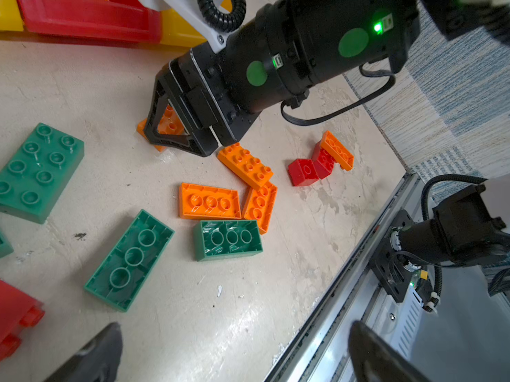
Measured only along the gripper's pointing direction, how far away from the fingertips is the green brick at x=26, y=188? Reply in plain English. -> Estimated 8.2 cm.
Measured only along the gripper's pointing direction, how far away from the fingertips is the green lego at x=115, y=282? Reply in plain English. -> Estimated 6.1 cm.
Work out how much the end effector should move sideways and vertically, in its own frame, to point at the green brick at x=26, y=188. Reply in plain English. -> It's 13.9 cm left and 2.4 cm up in the gripper's frame.
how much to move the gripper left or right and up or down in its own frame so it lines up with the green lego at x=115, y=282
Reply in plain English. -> The sideways and vertical offset from the gripper's axis to the green lego at x=115, y=282 is 8.2 cm left and 3.5 cm down.
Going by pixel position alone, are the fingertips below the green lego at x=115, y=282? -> Yes.
